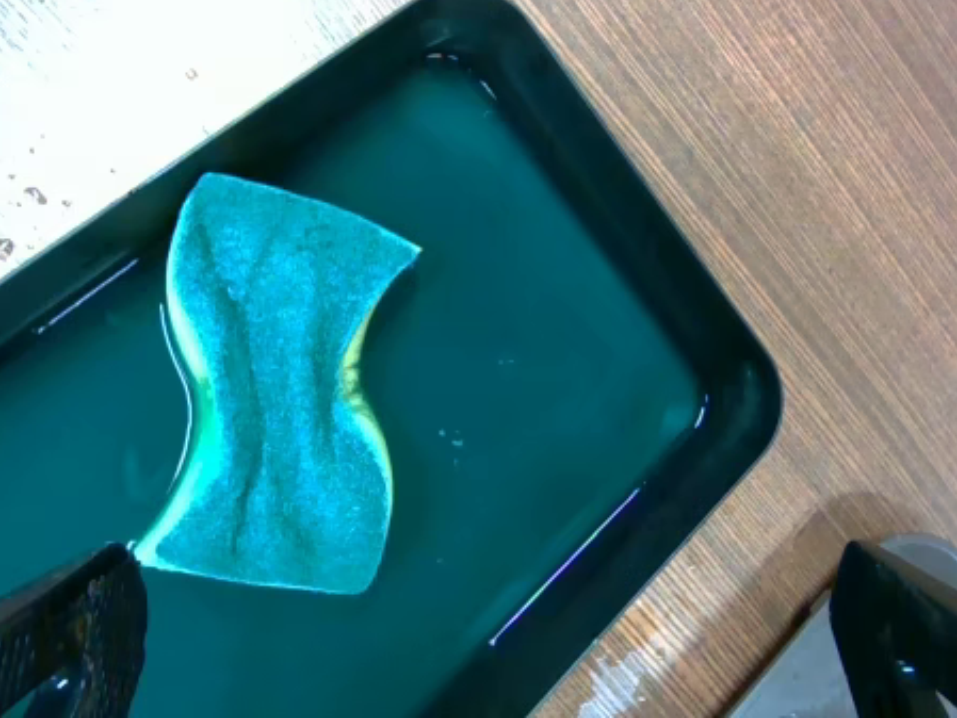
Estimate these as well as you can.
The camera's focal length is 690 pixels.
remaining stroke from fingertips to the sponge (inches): 3.7
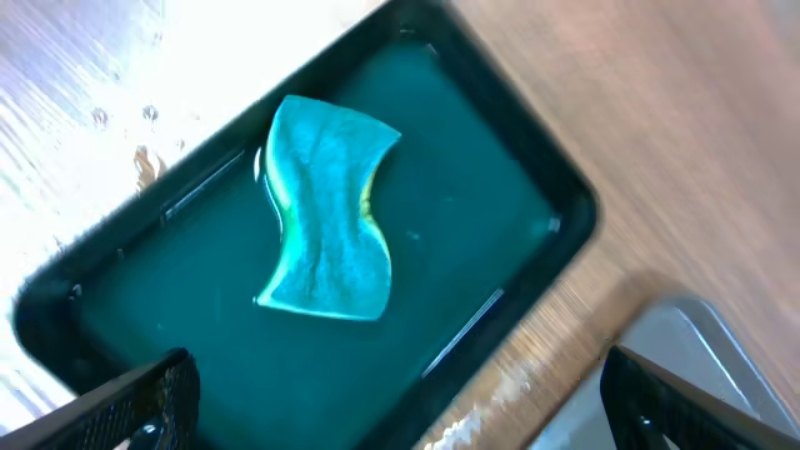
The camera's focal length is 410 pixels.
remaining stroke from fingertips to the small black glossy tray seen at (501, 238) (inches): 6.8
